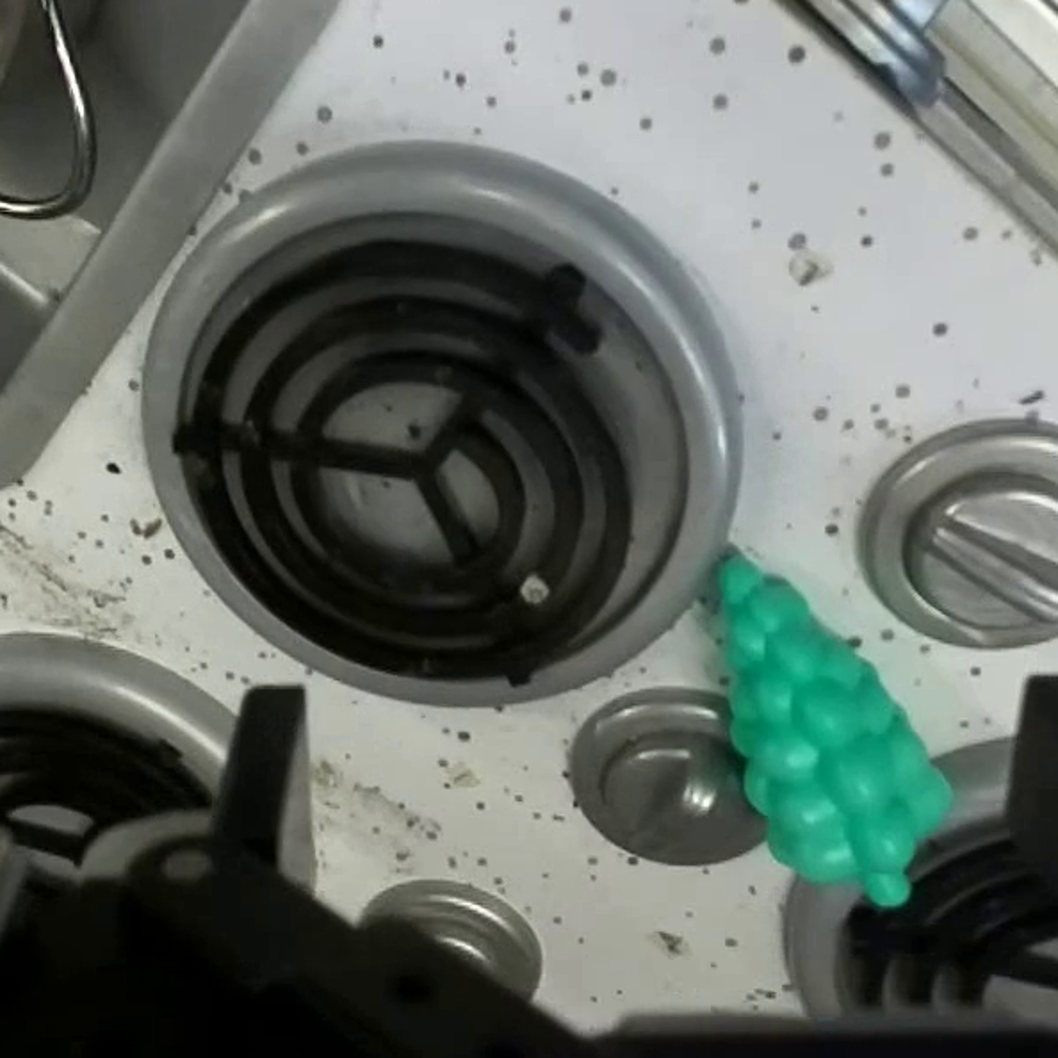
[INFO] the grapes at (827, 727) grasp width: 3.5 centimeters
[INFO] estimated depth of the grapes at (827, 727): 27.1 centimeters
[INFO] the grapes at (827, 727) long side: 8.4 centimeters
